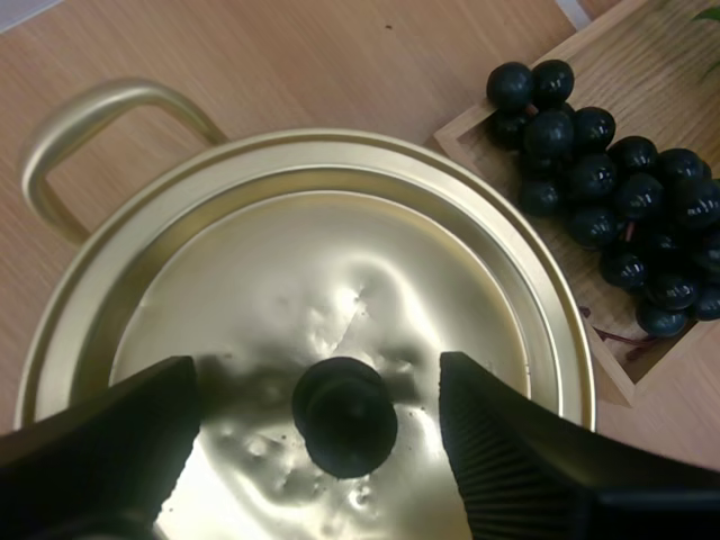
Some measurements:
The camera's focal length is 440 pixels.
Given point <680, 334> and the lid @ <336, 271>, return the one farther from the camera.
point <680, 334>

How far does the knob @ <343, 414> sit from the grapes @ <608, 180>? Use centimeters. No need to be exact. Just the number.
15

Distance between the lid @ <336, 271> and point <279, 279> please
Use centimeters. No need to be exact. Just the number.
2

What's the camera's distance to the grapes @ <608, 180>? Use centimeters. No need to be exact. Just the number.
19

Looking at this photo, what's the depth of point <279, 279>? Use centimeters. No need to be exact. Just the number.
13

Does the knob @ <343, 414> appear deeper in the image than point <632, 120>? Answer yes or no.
No.

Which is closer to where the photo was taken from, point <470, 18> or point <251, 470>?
point <251, 470>

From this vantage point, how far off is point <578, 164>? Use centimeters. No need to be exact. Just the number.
19

